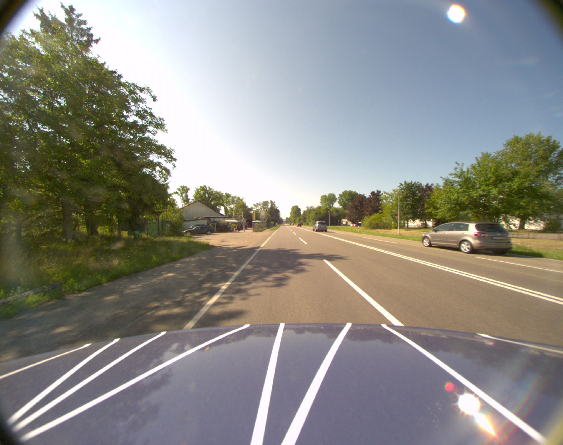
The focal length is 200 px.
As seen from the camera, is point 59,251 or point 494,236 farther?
point 59,251

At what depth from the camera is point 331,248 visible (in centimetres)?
1185

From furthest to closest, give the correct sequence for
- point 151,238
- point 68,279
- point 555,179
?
point 555,179 → point 151,238 → point 68,279

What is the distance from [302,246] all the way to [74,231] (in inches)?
584

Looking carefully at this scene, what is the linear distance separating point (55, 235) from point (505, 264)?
22.5 metres

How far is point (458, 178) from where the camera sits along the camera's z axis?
20.5 metres

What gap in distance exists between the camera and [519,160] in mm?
34527

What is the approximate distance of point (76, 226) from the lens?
12861 mm

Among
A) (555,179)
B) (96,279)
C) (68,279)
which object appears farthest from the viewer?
(555,179)

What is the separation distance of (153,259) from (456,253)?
49.1ft

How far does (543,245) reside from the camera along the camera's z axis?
7159 mm

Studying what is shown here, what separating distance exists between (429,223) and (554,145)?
25.0 meters

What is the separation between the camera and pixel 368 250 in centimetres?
1089

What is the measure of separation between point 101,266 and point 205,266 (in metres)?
3.49

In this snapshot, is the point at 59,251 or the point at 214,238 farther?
the point at 214,238

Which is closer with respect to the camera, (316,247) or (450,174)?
(316,247)

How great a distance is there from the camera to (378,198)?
5173 centimetres

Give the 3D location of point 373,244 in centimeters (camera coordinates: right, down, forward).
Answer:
(626, 139, 1358)

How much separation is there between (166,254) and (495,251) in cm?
1433

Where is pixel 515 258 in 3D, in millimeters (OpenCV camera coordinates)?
(8820, 1256, 7473)

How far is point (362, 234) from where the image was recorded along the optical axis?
26747mm

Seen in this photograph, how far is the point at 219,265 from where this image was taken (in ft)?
26.8

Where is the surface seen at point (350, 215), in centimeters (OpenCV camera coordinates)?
(2513, -353, 7282)
